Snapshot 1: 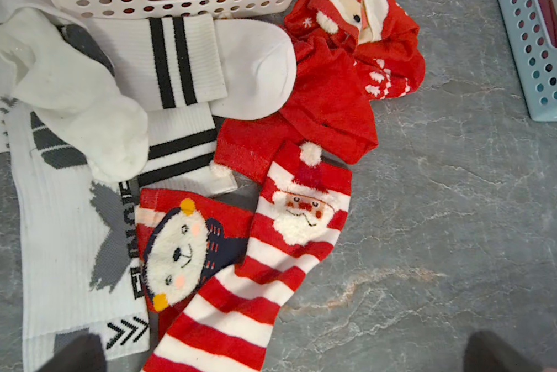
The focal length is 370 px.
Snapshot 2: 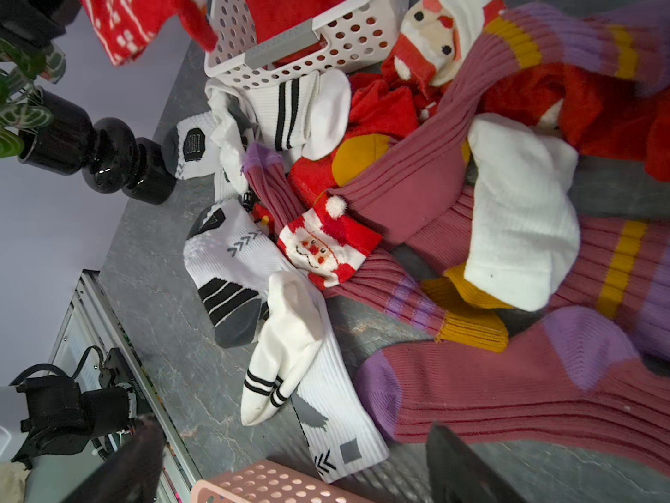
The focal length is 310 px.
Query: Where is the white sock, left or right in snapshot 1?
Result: left
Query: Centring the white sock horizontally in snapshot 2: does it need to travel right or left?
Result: left
